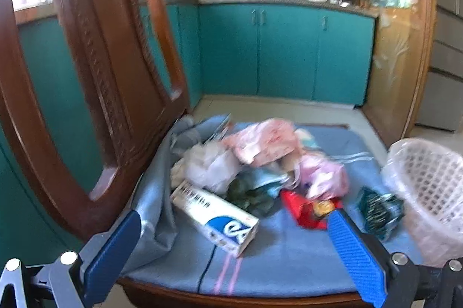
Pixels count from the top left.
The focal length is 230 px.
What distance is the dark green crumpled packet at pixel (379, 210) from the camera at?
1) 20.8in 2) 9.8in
2
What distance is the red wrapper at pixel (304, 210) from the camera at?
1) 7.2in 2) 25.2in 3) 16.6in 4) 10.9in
4
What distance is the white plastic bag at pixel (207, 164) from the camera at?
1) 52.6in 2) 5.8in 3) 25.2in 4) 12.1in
4
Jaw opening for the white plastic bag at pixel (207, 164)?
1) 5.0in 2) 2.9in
2
